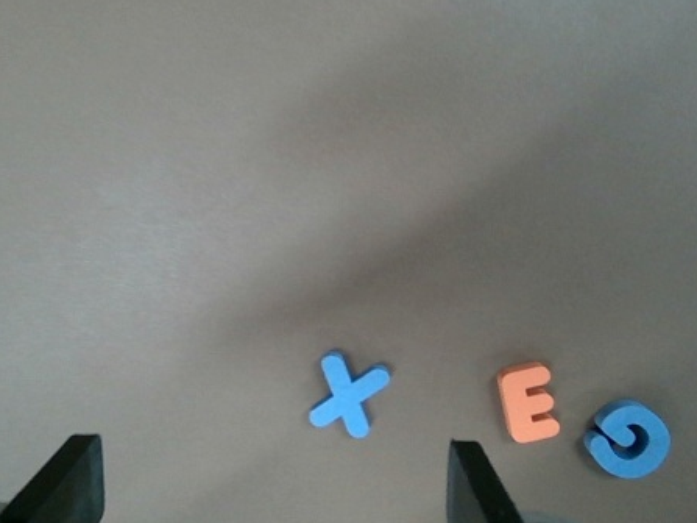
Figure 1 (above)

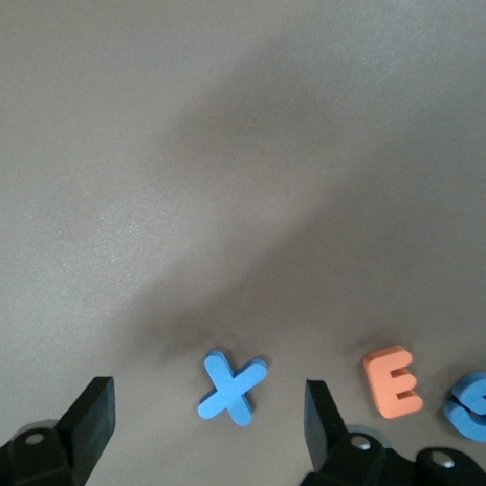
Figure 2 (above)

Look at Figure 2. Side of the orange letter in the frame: right.
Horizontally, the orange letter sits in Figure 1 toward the right.
